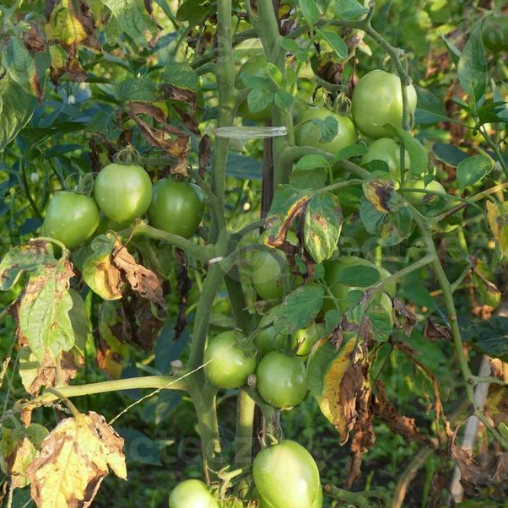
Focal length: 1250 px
Is the green leaf located at (473, 66) nearer to the camera than the diseased leaf with brown spots located at (70, 474), or the other way round? -> The diseased leaf with brown spots.
What is the longest measurement of the cluster of green tomatoes located at (121, 205) in metres? -> Around 0.136 metres.
